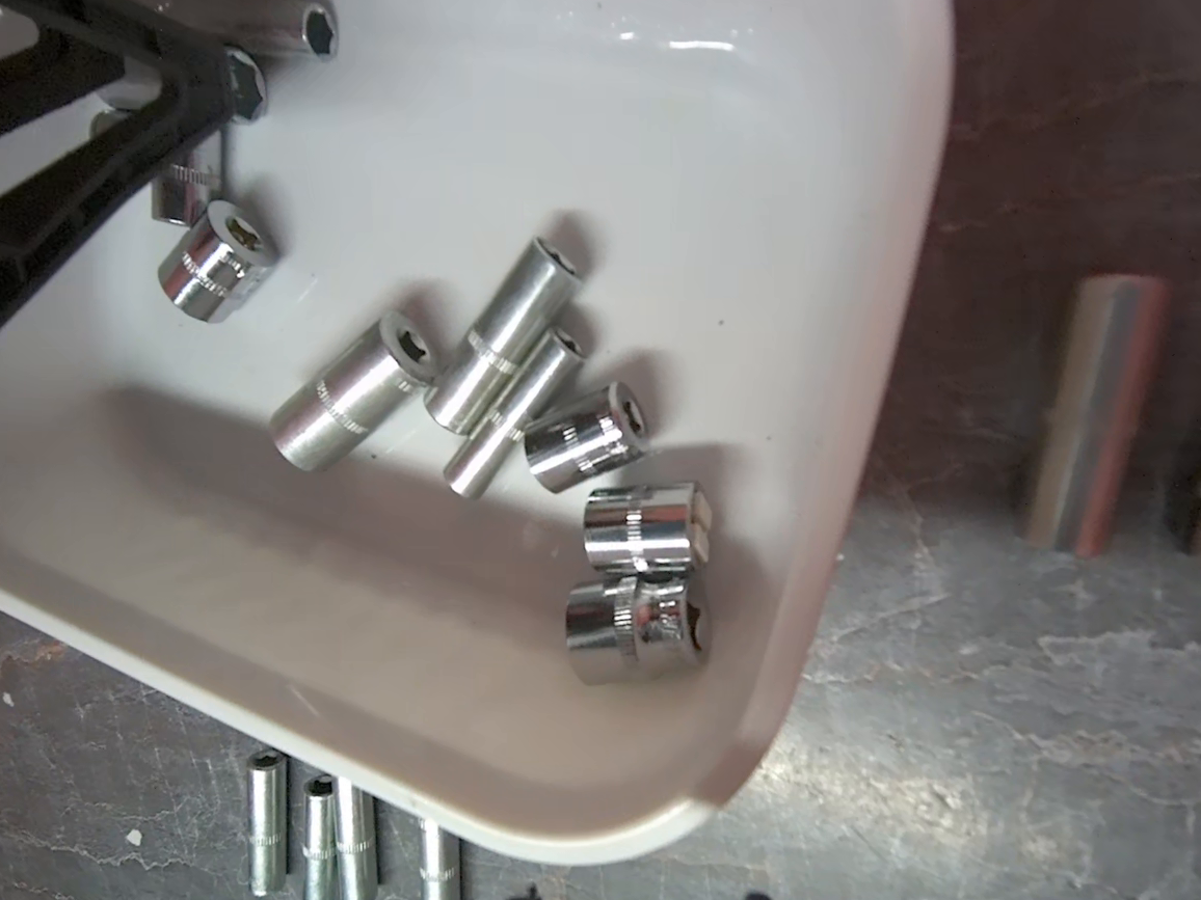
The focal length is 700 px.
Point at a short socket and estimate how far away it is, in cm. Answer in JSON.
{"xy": [385, 366], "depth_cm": 18.4}
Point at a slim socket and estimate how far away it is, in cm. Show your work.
Location: (552, 366)
Edge pixels: (456, 493), (571, 339)
Size in the image = sqrt((571 - 456)^2 + (493 - 339)^2) = 192 px
True size ≈ 5.0 cm
Distance = focal length * true size / size in the image = 700 * 5.0 / 192 = 18.2 cm
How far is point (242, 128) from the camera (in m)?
0.20
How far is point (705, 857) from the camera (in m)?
0.19
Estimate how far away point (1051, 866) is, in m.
0.16
